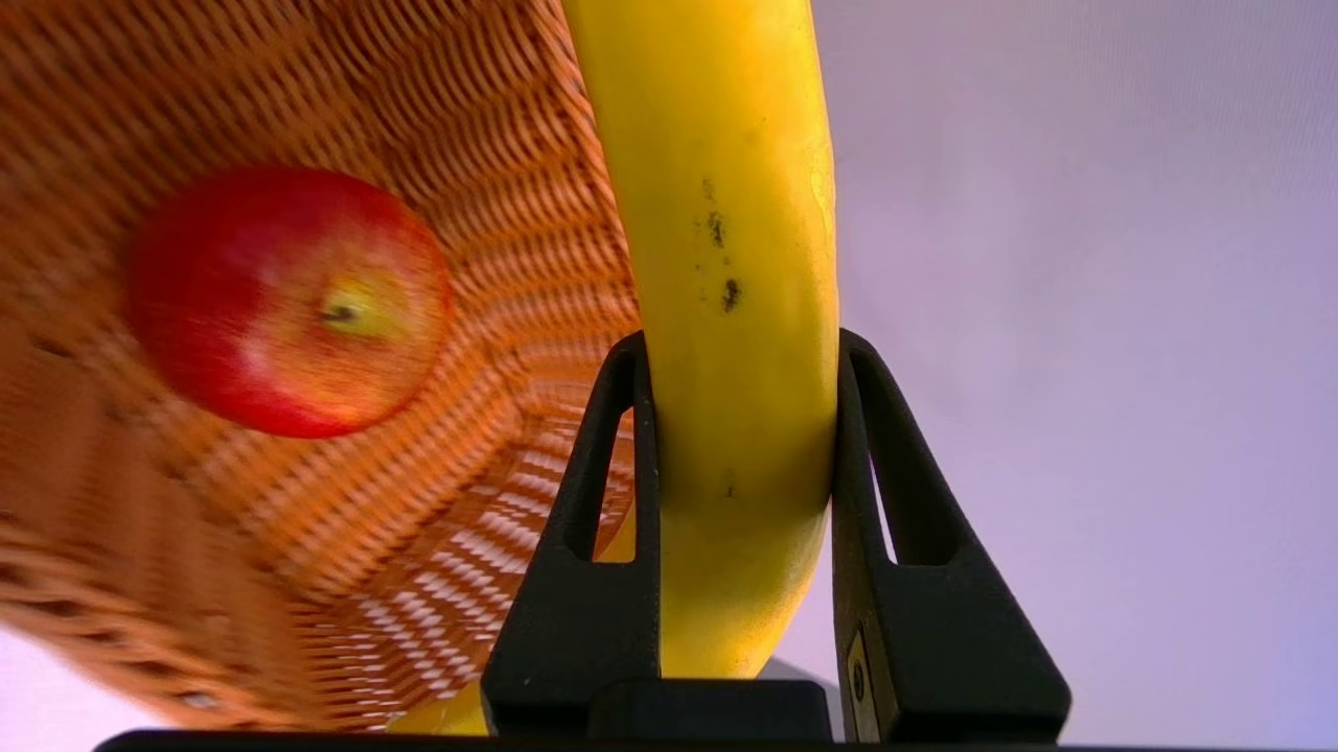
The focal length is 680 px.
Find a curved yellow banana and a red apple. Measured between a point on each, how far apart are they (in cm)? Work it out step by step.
Curved yellow banana: pixel (733, 272), depth ≈ 9.2 cm
Red apple: pixel (286, 297), depth ≈ 16.4 cm
Difference across the image ≈ 10.2 cm
Depth difference = 16.4 - 9.2 = 7.2 cm
Straight-line distance = sqrt(difference across the image^2 + depth difference^2) = sqrt(10.2^2 + 7.2^2) = 12.5 cm
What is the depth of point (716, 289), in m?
0.09
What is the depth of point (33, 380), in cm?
17.2
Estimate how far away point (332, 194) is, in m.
0.17
